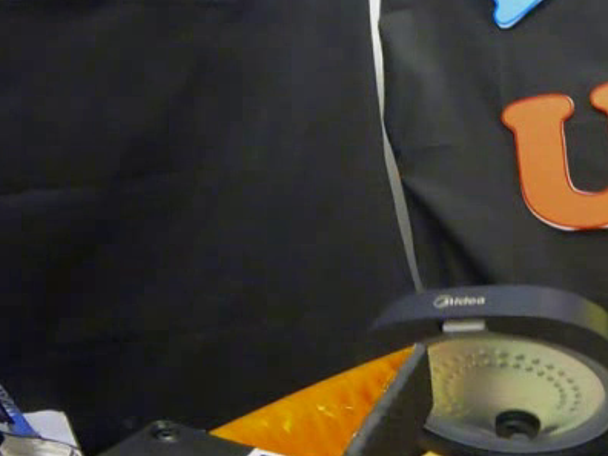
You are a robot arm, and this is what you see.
Input: What is the distance between the camera and point <602, 105>? Answer in centimetres.
Output: 67.9 centimeters
Input: Determine the distance from point <521, 330> to point <373, 312>. Answer in centimetres.
Output: 77.8 centimeters
Input: Checking: how far is point <568, 398> from my camera right now? Answer in centimetres.
Output: 32.6 centimeters
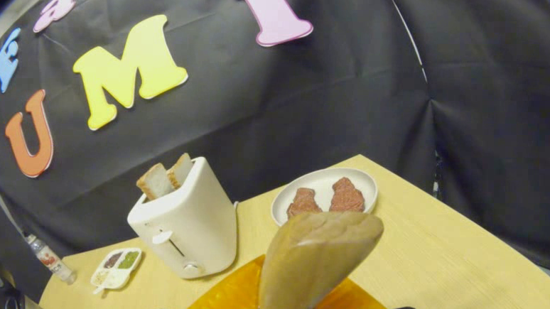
Input: What is the distance between the camera and point <100, 239>? Answer in centimetres.
Output: 58.9 centimeters
Input: Determine the distance from point <239, 74> to point <401, 63>. Answer in centimetres.
Output: 52.8 centimeters
Input: Checking: how far is point <239, 74> from my camera right now? Answer in centimetres.
Output: 58.4 centimeters
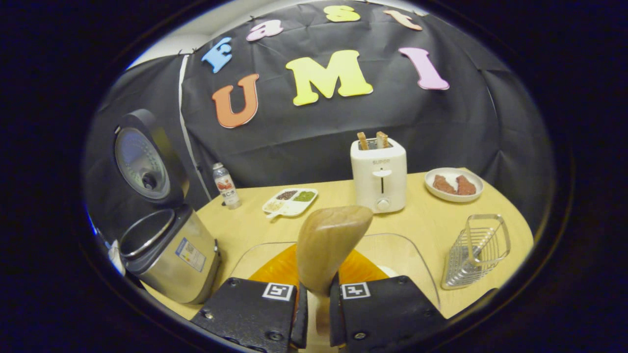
Input: What is the distance between the camera and point <362, 118>? Answer in centimetres.
Output: 60.2 centimeters
Input: Determine the distance from point <362, 118> to point <348, 162>. Answer in centimetres.
Output: 22.7 centimeters
Input: Checking: how far is point <415, 114> from my camera right now? Answer in centimetres.
Output: 52.9 centimeters
